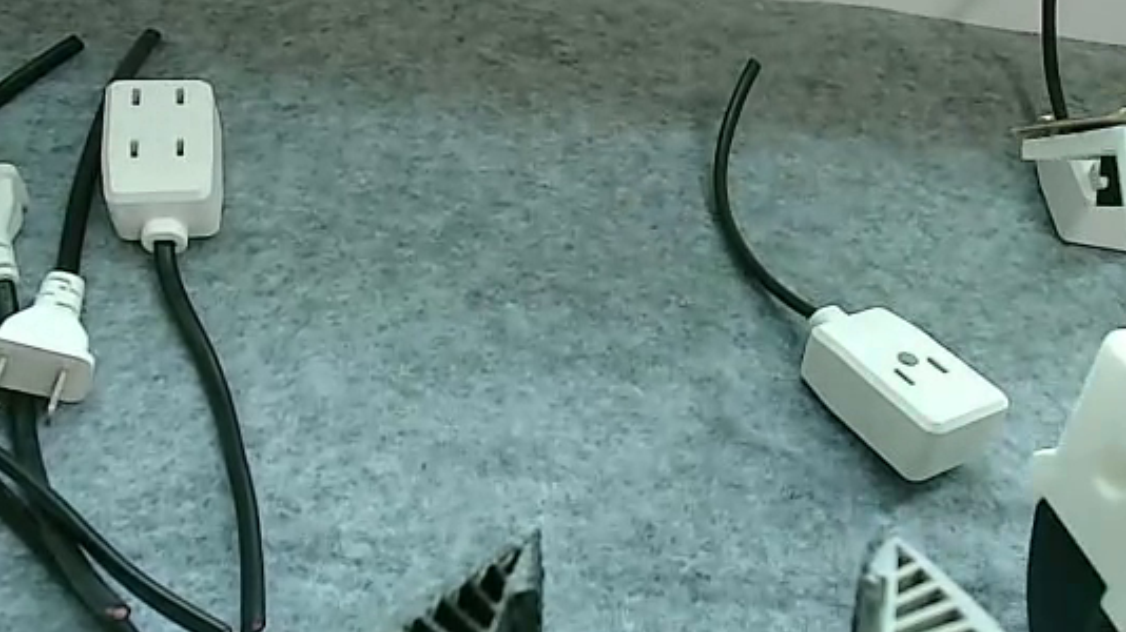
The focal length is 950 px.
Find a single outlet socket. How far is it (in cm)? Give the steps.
Location: (903, 392)
Edges: (808, 322), (977, 453)
Size in pixels = sqrt((977 - 808)^2 + (453 - 322)^2) = 214 px
True size: about 5.6 cm
Depth = focal length * true size / size in pixels = 950 * 5.6 / 214 = 24.9 cm
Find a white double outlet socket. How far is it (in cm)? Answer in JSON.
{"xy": [157, 159], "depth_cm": 26.4}
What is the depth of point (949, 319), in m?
0.298
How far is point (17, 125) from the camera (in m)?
0.295
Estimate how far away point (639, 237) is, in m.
0.302
